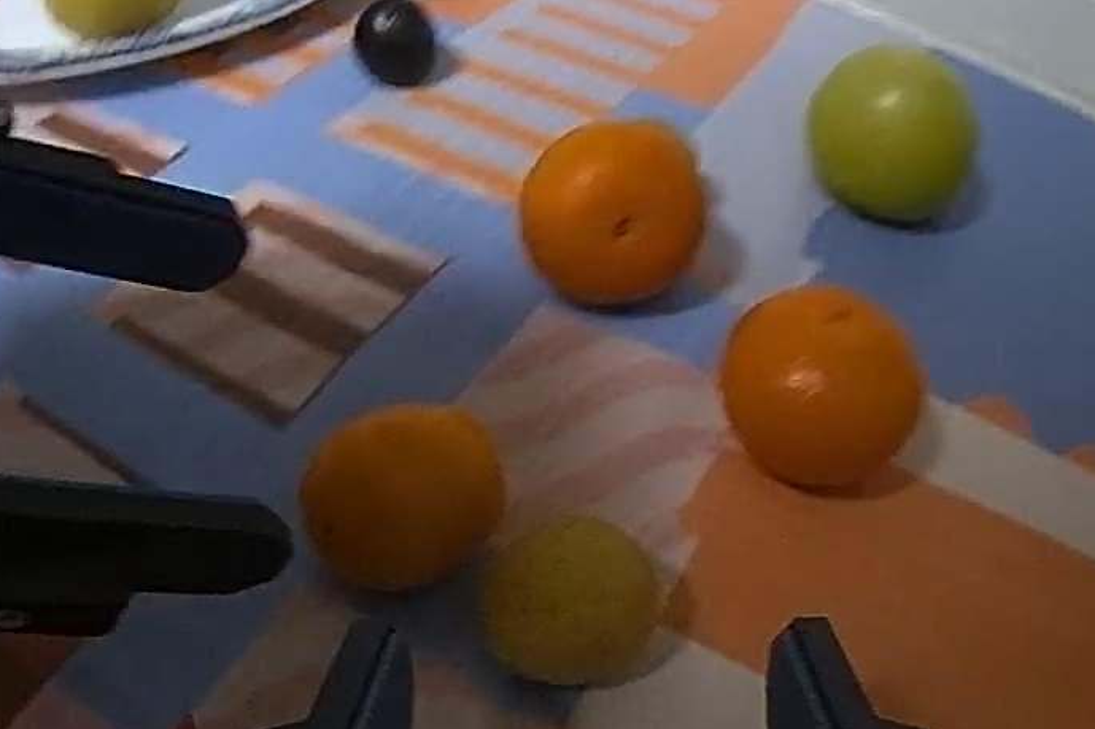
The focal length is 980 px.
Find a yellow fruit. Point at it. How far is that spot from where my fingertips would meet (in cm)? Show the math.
Where the fingertips would meet: pixel (596, 649), depth: about 12.9 cm
Yellow fruit: pixel (571, 599), depth: about 14.6 cm
Ahead = object depth - fingertip depth = 14.6 - 12.9 = 1.7 cm
Right of the fingertips: about -0.4 cm
Down from the fingertips: about -0.3 cm
Total distance = sqrt(ahead^2 + right^2 + down^2) = sqrt(1.7^2 + (-0.4)^2 + (-0.3)^2) = 1.8 cm
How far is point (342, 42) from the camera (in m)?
0.293
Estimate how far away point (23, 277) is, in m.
0.206
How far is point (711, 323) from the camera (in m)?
0.223
